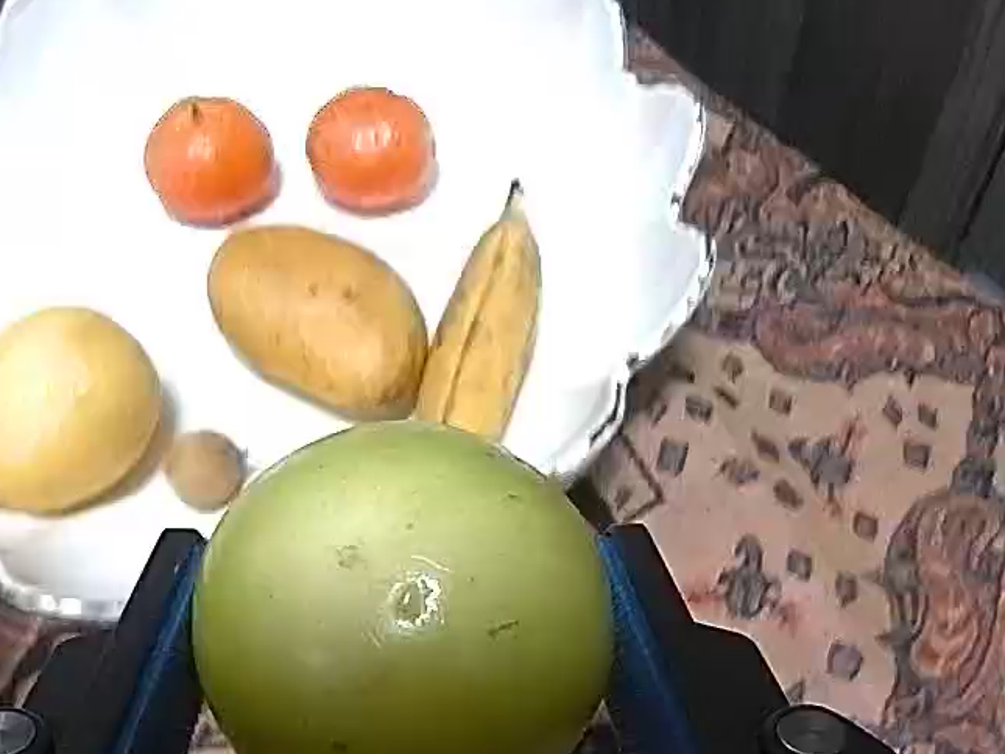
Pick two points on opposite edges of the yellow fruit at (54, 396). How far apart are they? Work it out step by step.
True span ≈ 5.5 cm
Edge pixels: (28, 317), (91, 506)
Apparent span = √((91 − 28)² + (506 − 317)²) = 199 px
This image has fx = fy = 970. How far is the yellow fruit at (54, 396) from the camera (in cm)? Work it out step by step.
Depth = focal length × true span ÷ apparent span = 970 × 5.5 ÷ 199 = 26.8 cm
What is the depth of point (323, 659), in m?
0.085
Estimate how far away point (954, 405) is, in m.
0.280
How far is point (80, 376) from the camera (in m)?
0.249
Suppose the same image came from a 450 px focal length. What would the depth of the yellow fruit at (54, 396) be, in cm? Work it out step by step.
Depth = focal length × true span ÷ apparent span = 450 × 5.5 ÷ 199 = 12.4 cm
